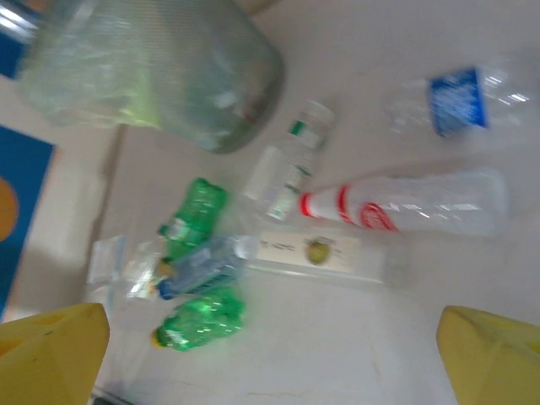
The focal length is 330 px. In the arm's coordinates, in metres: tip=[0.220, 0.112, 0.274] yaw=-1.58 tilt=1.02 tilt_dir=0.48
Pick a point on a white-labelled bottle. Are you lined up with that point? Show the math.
White-labelled bottle: pixel (285, 166)
Spot straight below the gripper: (458, 332)
Gap right in the image ≈ -0.150 m
Gap up in the image ≈ 0.194 m
Image right, in the arm's axes = (cos(yaw), sin(yaw)) = (cos(-1.58), sin(-1.58)) = (-0.009, -1.000)
Image up, in the arm's axes = (-sin(yaw), cos(yaw)) = (1.000, -0.009)
Move = gap right × image right + gap up × image up = -0.150 × (-0.009, -1.000) + 0.194 × (1.000, -0.009) = (0.195, 0.148) m
Goal = tip + move = (0.220, 0.112) + (0.195, 0.148) = (0.415, 0.260) m
Length of the move = √(0.195² + 0.148²) = 0.245 m
Lined up (within 0.02 m)? 0.245 ≥ 0.02, so no
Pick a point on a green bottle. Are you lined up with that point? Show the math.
Green bottle: pixel (211, 316)
Spot straight below the gripper: (458, 332)
Gap right in the image ≈ -0.264 m
Gap up in the image ≈ 0.020 m
Image right, in the arm's axes = (cos(yaw), sin(yaw)) = (cos(-1.58), sin(-1.58)) = (-0.009, -1.000)
Image up, in the arm's axes = (-sin(yaw), cos(yaw)) = (1.000, -0.009)
Move = gap right × image right + gap up × image up = -0.264 × (-0.009, -1.000) + 0.020 × (1.000, -0.009) = (0.022, 0.264) m
Goal = tip + move = (0.220, 0.112) + (0.022, 0.264) = (0.242, 0.376) m
Length of the move = √(0.022² + 0.264²) = 0.265 m
Lined up (within 0.02 m)? 0.265 ≥ 0.02, so no
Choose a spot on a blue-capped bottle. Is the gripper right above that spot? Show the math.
Blue-capped bottle: pixel (492, 94)
Spot straight below the gripper: (458, 332)
Gap right in the image ≈ 0.071 m
Gap up in the image ≈ 0.186 m
Image right, in the arm's axes = (cos(yaw), sin(yaw)) = (cos(-1.58), sin(-1.58)) = (-0.009, -1.000)
Image up, in the arm's axes = (-sin(yaw), cos(yaw)) = (1.000, -0.009)
Move = gap right × image right + gap up × image up = 0.071 × (-0.009, -1.000) + 0.186 × (1.000, -0.009) = (0.185, -0.073) m
Goal = tip + move = (0.220, 0.112) + (0.185, -0.073) = (0.405, 0.039) m
Length of the move = √(0.185² + (-0.073)²) = 0.199 m
Lined up (within 0.02 m)? 0.199 ≥ 0.02, so no
